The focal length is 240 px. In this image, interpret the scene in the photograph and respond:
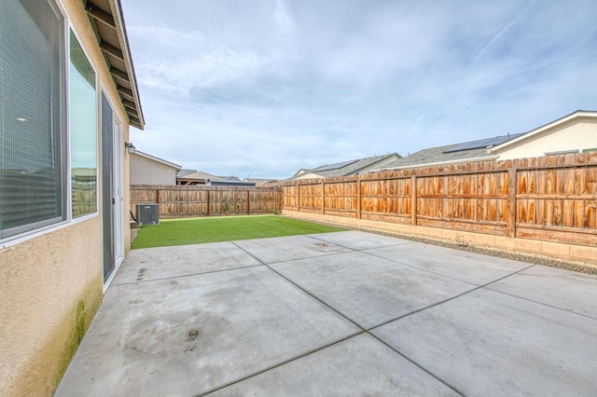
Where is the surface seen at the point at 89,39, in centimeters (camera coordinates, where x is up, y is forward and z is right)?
(172, 263, -227)

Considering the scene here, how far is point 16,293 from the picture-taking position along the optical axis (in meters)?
1.18

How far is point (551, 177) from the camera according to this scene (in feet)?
16.3

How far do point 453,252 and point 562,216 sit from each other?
2.04 metres

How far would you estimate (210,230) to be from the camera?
8.70 metres

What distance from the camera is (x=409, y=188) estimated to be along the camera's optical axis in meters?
7.84

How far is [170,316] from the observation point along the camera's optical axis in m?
2.60

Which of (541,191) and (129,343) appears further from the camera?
(541,191)

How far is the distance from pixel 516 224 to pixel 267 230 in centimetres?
689

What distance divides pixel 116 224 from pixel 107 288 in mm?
1489

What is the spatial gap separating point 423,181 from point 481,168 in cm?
153

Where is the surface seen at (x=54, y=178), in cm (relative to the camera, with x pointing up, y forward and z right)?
(14, 171, -171)

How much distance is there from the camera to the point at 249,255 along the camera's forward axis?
16.9 feet

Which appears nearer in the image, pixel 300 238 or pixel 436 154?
pixel 300 238

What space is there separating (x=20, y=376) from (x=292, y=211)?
1321 centimetres

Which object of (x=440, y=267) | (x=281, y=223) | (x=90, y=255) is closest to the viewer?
(x=90, y=255)

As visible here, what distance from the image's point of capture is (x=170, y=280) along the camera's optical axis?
3.67 meters

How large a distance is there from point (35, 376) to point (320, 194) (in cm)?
1101

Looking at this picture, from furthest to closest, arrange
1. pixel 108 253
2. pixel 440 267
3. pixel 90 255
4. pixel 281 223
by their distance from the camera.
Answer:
1. pixel 281 223
2. pixel 440 267
3. pixel 108 253
4. pixel 90 255

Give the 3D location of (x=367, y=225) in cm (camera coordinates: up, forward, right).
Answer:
(-105, 927, 265)

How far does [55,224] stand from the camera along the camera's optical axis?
170 cm

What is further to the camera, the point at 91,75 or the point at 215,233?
the point at 215,233

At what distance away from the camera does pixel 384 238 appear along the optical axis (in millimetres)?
7438
